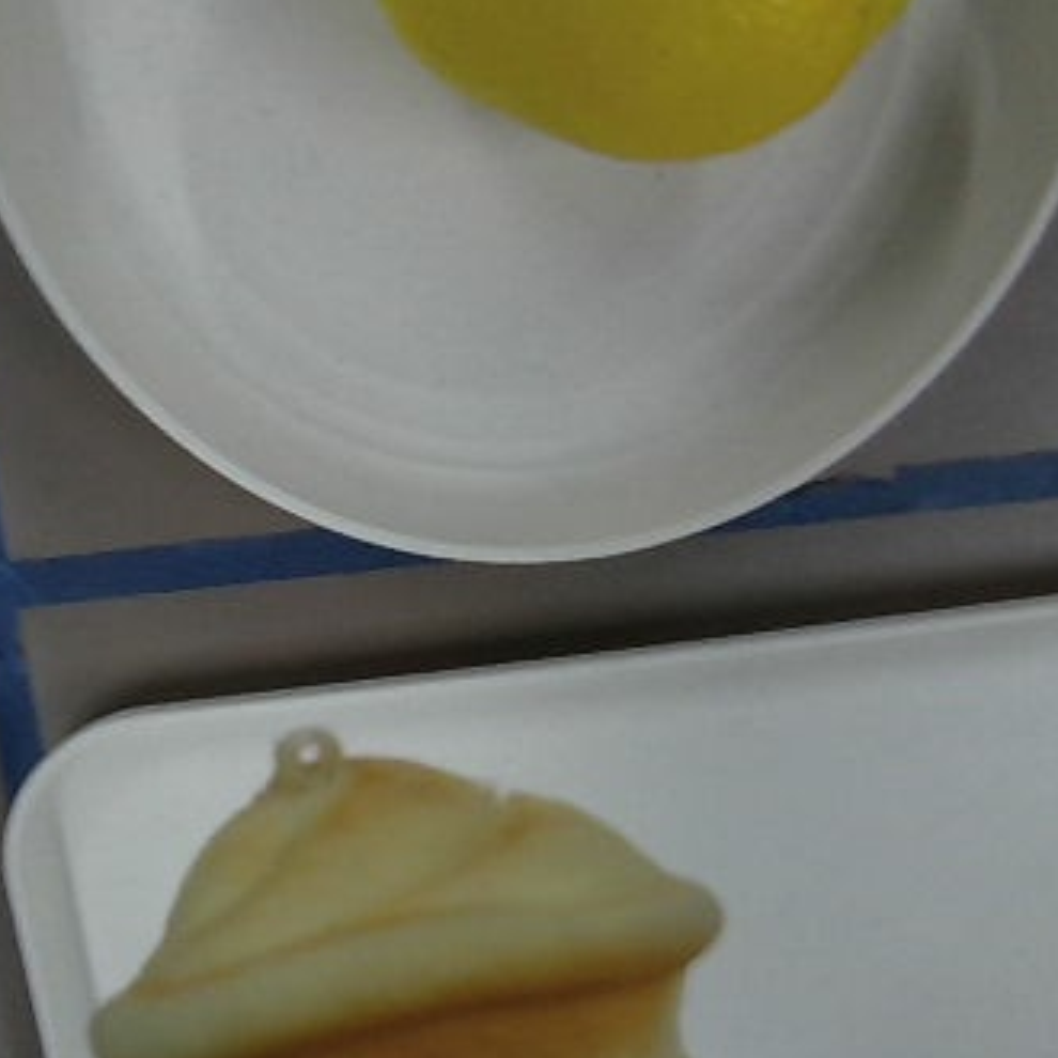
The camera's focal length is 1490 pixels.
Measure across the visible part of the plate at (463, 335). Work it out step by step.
Real size ≈ 17.7 cm
Edge pixels: (20, 251), (1027, 251)
Apparent size = 1027 - 20 = 1007 px
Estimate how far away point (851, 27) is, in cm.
22.5
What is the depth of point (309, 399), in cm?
28.6
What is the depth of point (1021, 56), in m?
0.264
